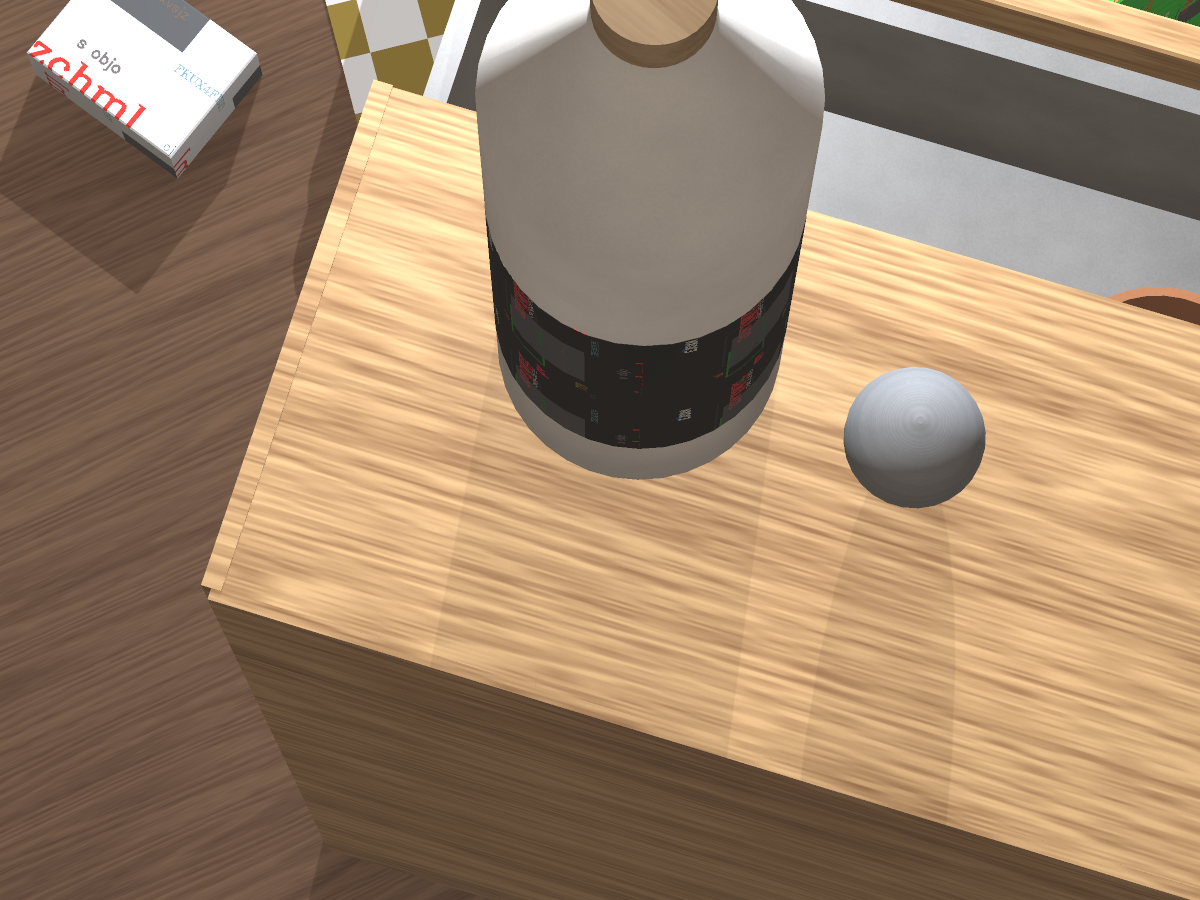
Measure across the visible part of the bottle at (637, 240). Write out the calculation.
True size ≈ 8.4 cm
Edges: (488, 240), (801, 240)
Apparent size = 801 − 488 = 313 px
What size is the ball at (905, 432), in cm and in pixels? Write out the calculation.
True size ≈ 4.2 cm
Edges: (851, 405), (977, 468)
Apparent size = √((977 − 851)² + (468 − 405)²) = 141 px
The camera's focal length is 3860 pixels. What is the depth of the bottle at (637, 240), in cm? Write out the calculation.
Depth = focal length × true size ÷ apparent size = 3860 × 8.4 ÷ 313 = 103.6 cm
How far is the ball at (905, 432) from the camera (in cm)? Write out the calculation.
Depth = focal length × true size ÷ apparent size = 3860 × 4.2 ÷ 141 = 115.0 cm
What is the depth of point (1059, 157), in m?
1.327
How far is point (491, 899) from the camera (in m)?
1.703
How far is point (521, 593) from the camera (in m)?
1.178
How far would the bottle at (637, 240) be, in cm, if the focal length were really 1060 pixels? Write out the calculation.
Depth = focal length × true size ÷ apparent size = 1060 × 8.4 ÷ 313 = 28.4 cm
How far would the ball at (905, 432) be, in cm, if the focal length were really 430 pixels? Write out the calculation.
Depth = focal length × true size ÷ apparent size = 430 × 4.2 ÷ 141 = 12.8 cm
